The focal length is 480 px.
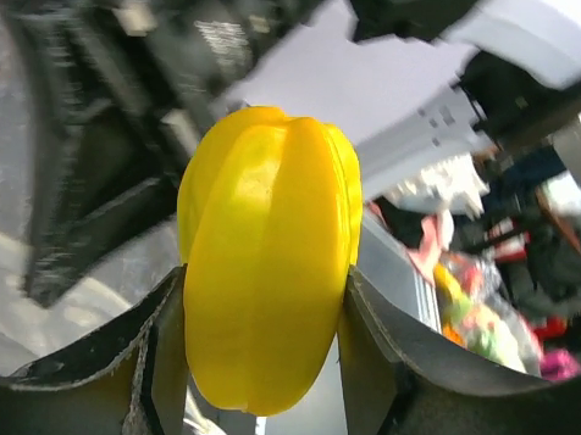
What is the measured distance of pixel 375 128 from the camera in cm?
85.4

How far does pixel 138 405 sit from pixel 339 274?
2.25 inches

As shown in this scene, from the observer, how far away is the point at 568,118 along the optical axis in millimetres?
408

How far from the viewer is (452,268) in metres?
1.287

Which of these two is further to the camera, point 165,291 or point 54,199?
point 54,199

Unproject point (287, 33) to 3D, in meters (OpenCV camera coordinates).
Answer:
(-0.002, -0.083, 0.216)

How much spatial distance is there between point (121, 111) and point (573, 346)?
3.934 metres

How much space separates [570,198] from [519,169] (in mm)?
1709

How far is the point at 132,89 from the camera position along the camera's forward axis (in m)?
0.170

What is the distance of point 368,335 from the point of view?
0.095 metres

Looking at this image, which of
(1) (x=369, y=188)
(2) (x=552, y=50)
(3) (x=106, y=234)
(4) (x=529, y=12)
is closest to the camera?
(3) (x=106, y=234)

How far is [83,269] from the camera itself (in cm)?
20.4

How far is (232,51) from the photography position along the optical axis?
7.61 inches

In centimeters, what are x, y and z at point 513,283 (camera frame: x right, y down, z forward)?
(178.9, 53.1, 390.1)

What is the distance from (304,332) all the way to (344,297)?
14mm

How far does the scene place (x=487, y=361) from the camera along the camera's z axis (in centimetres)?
7.7

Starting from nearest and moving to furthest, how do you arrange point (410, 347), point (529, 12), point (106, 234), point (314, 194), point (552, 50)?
point (410, 347) < point (314, 194) < point (106, 234) < point (529, 12) < point (552, 50)

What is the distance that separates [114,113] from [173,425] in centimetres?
11.8

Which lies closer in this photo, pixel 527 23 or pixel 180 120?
pixel 180 120

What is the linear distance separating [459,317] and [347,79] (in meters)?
0.681

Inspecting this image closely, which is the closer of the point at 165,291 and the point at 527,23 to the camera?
the point at 165,291

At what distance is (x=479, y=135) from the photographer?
1.447 feet

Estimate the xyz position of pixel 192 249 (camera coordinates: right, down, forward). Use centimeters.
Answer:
(-2.4, 0.8, 11.8)
